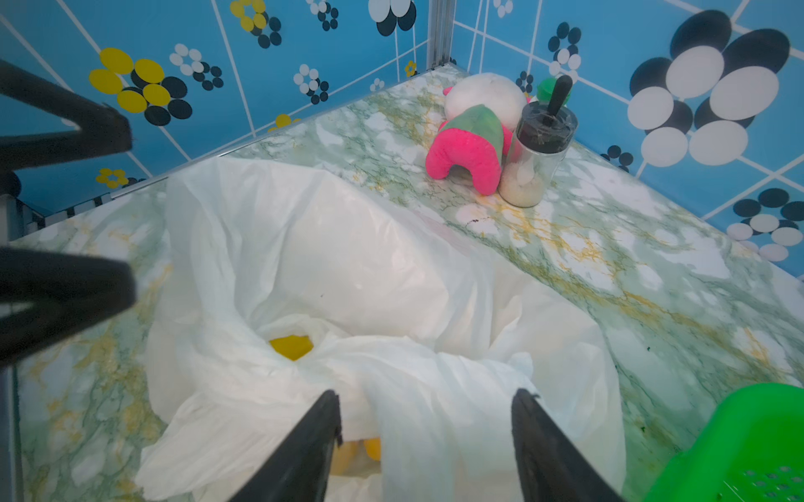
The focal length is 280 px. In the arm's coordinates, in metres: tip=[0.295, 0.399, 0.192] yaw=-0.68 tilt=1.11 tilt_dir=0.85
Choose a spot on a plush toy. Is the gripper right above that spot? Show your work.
Plush toy: at (484, 103)
Spot straight below the gripper: (418, 411)
Error right in the picture ≈ 0.096 m
Error up in the picture ≈ 0.366 m
Picture right, in the arm's axes = (cos(yaw), sin(yaw)) = (cos(-0.68), sin(-0.68)) = (0.778, -0.629)
Picture up, in the arm's axes = (-sin(yaw), cos(yaw)) = (0.629, 0.778)
Move = error right × picture right + error up × picture up = 0.096 × (0.778, -0.629) + 0.366 × (0.629, 0.778) = (0.305, 0.224) m
Goal = tip + move = (0.295, 0.399) + (0.305, 0.224) = (0.600, 0.623) m
Distance to move = √(0.305² + 0.224²) = 0.378 m
Lined up (within 0.02 m)? 0.378 ≥ 0.02, so no
